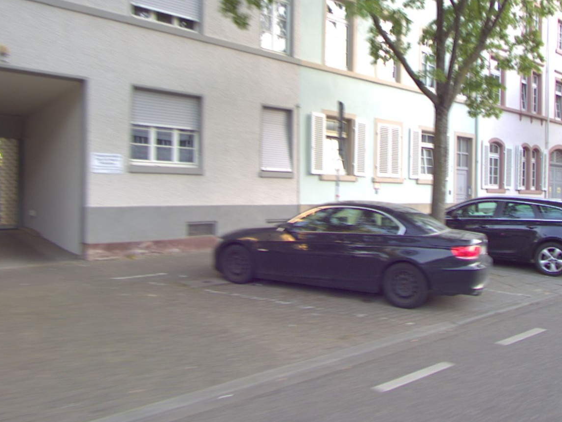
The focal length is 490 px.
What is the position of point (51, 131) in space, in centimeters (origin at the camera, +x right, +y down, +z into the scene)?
(-555, -188, 1224)

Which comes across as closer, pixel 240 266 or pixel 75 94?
pixel 240 266

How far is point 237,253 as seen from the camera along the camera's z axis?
7.99 meters

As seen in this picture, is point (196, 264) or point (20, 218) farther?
point (20, 218)

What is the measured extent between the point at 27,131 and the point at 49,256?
243 inches

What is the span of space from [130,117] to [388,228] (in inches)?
227

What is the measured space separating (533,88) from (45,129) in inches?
751

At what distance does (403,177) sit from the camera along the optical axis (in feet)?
50.5

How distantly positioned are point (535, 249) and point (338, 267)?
5.12 metres

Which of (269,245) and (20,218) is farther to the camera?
(20,218)

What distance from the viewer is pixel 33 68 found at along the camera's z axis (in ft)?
29.8

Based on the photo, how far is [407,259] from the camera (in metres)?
6.63

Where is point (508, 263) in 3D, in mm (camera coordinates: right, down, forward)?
(4938, 1094, 10343)

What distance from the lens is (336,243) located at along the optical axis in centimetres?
700

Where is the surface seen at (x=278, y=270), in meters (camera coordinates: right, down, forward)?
(-0.02, 0.87, 7.56)

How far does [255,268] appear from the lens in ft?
25.7

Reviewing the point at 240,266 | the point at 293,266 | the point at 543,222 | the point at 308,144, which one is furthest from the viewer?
the point at 308,144

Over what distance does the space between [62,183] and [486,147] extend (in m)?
14.6

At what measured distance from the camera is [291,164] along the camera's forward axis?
12.7 m

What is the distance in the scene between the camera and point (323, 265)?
23.3 ft

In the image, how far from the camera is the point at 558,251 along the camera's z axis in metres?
9.97

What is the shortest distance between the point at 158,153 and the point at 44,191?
4.01 meters

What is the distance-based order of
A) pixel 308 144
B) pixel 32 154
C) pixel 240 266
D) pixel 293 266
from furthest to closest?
pixel 32 154 > pixel 308 144 > pixel 240 266 > pixel 293 266
